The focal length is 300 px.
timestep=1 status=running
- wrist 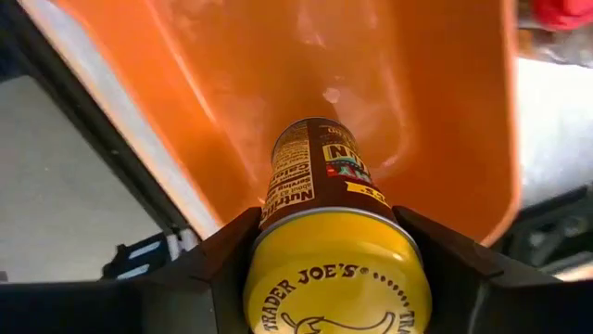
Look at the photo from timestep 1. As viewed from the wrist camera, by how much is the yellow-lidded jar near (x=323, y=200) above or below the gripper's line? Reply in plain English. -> Looks like 20 mm up.
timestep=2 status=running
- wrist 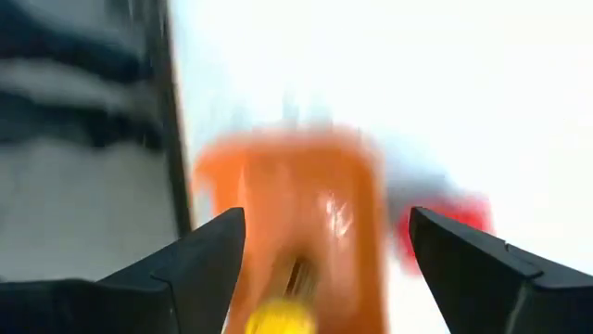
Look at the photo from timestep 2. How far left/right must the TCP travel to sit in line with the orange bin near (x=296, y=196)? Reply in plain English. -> My estimate is 15 mm to the left.
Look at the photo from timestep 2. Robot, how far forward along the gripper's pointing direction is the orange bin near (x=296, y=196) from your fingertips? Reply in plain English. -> Roughly 184 mm.
